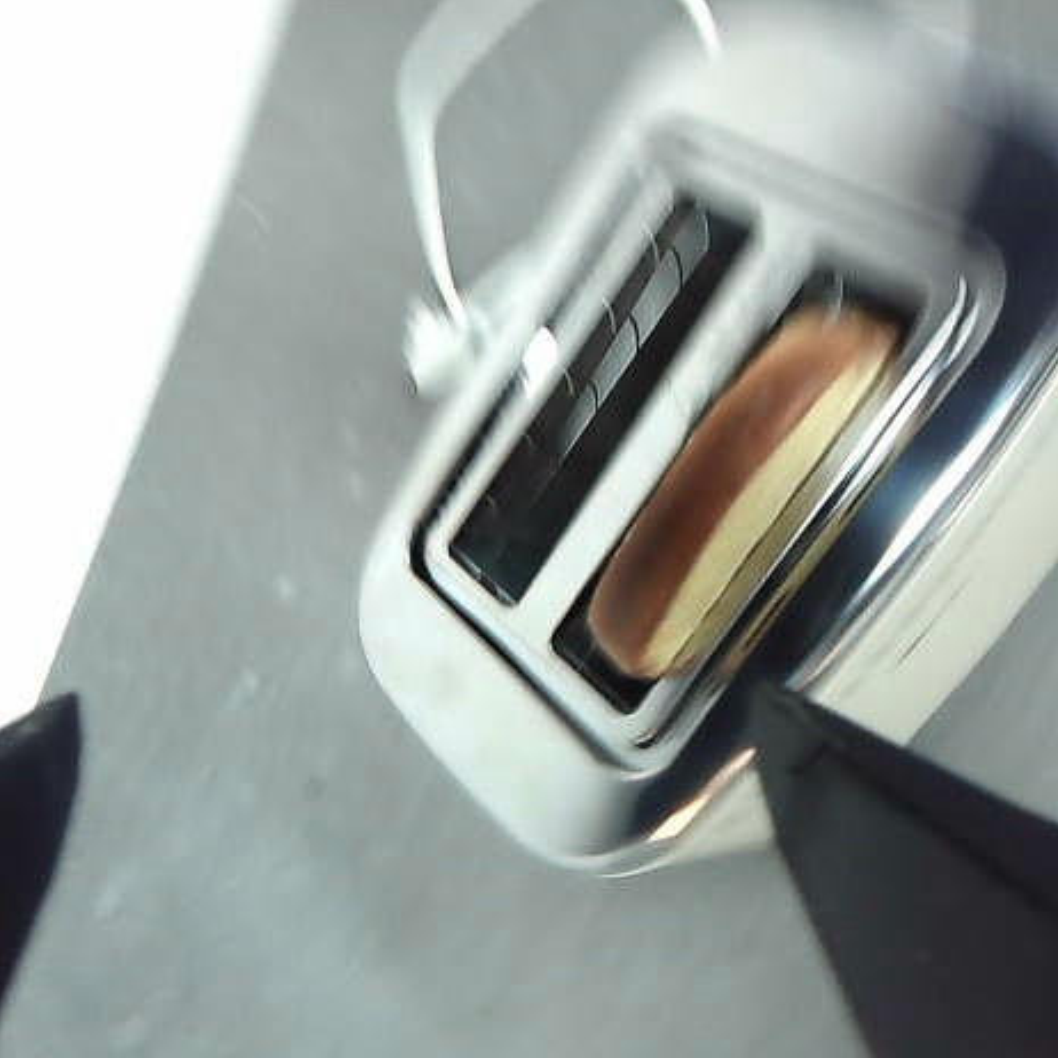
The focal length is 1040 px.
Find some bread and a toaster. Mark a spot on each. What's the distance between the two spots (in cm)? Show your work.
Bread: at (763, 433), depth ≈ 25.6 cm
Toaster: at (837, 163), depth ≈ 28.5 cm
Offset across the image ≈ 8.1 cm
Depth offset = 28.5 - 25.6 = 2.9 cm
Total distance = √(offset across the image² + depth offset²) = √(8.1² + 2.9²) = 8.6 cm
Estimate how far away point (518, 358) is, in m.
0.340
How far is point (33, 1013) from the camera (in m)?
0.754
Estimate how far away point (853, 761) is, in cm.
10.9
